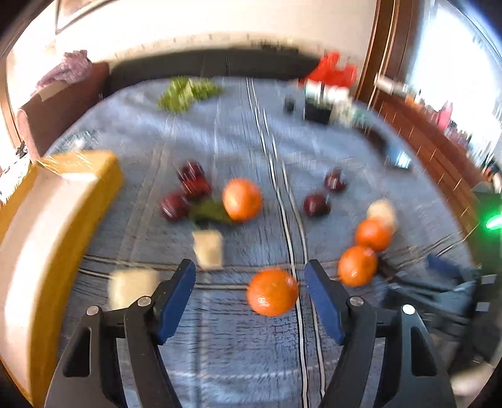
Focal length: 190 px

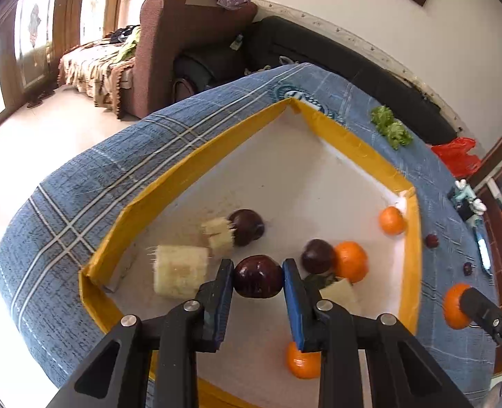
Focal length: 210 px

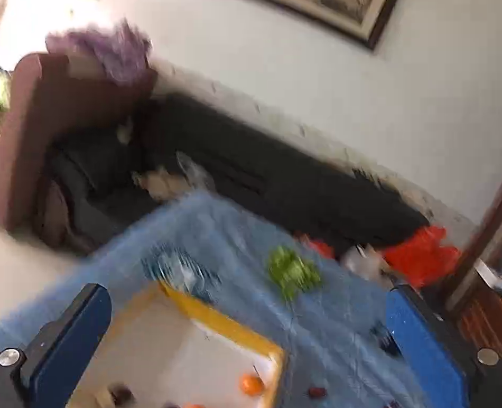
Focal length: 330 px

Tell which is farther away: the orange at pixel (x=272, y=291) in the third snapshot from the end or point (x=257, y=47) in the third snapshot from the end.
point (x=257, y=47) in the third snapshot from the end

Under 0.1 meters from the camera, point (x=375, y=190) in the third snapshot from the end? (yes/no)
no

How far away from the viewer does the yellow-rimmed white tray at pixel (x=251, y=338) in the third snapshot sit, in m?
0.480

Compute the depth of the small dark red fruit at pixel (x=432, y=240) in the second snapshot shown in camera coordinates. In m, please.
0.238

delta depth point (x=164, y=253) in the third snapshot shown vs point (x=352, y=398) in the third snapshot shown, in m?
0.139

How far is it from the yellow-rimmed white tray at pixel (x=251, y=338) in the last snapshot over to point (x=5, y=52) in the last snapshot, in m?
3.123

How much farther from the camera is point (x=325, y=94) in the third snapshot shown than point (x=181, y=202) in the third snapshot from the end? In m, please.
1.618

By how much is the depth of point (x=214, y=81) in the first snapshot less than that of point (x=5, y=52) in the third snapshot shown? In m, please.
1.563

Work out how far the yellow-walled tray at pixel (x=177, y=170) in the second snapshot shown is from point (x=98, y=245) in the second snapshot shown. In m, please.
0.083

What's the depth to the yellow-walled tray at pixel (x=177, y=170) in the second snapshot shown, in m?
0.139

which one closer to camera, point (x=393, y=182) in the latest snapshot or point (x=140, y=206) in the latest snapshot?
point (x=140, y=206) in the latest snapshot

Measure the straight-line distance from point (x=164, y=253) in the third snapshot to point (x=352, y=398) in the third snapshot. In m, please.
0.443

